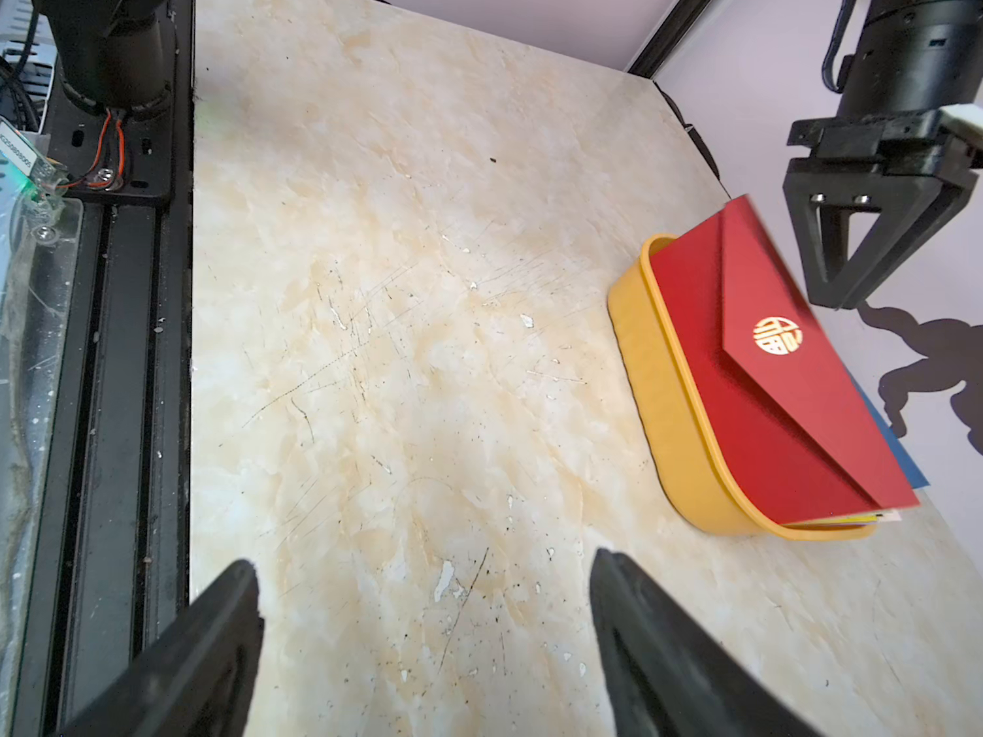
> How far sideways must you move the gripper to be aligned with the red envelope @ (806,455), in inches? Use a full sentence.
Compared with the fingertips, the red envelope @ (806,455) sits off to the side by 9.6 inches right.
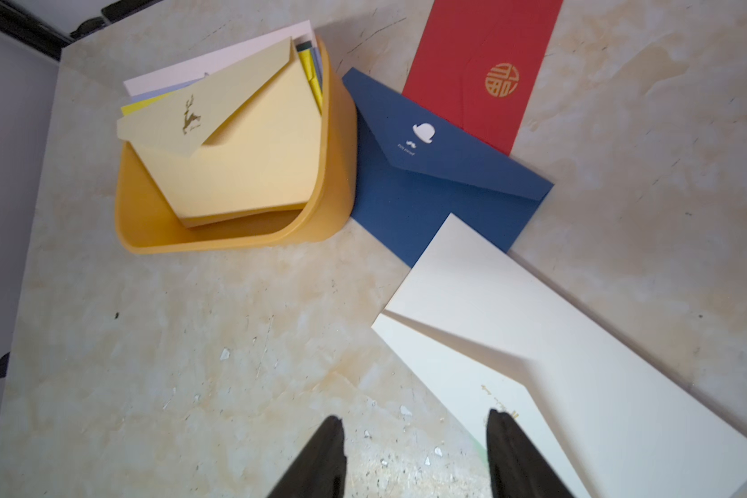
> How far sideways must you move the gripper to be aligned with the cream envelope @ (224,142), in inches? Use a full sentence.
Compared with the fingertips, the cream envelope @ (224,142) sits off to the side by 6.3 inches left.
